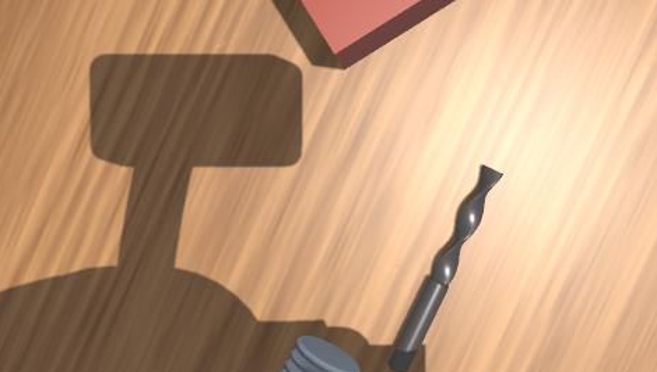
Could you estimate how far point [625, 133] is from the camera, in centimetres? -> 21.0 cm
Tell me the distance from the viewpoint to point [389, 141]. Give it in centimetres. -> 21.6 cm
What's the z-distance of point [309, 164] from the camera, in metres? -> 0.218 m
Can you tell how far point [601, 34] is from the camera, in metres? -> 0.209 m
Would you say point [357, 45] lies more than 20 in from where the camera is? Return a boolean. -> false
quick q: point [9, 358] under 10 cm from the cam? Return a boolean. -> false
